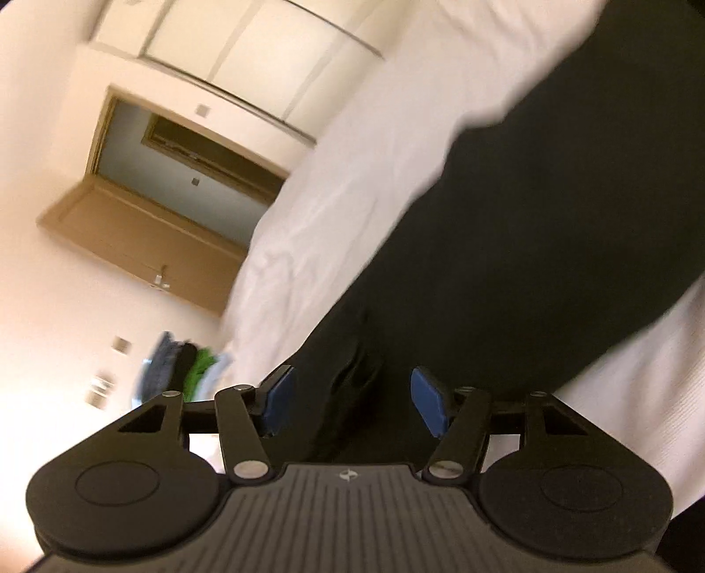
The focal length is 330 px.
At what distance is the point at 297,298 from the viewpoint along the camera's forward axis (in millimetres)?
572

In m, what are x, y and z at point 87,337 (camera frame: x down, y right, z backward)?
(0.200, -1.495, -1.400)

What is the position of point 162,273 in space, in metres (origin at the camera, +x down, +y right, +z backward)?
(-0.187, -1.262, -1.912)

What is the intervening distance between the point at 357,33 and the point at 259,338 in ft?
7.154

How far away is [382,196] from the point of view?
1.542ft

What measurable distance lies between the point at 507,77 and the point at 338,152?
0.565m

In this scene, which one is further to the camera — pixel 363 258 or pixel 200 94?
pixel 200 94

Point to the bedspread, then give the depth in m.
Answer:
(353, 176), 0.618 m

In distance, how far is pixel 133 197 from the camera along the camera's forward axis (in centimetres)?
218.2

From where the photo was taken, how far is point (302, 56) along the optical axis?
1.771 meters

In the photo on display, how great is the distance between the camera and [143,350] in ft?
5.312

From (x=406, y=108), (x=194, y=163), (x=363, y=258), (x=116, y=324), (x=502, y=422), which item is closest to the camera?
(x=502, y=422)

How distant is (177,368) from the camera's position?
721 mm

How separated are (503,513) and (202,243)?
8.521ft

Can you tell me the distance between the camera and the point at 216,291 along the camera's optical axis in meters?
2.135

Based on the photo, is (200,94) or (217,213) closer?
(200,94)

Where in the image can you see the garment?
(529, 221)

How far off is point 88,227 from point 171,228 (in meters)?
0.679

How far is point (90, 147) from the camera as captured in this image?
196.3 cm
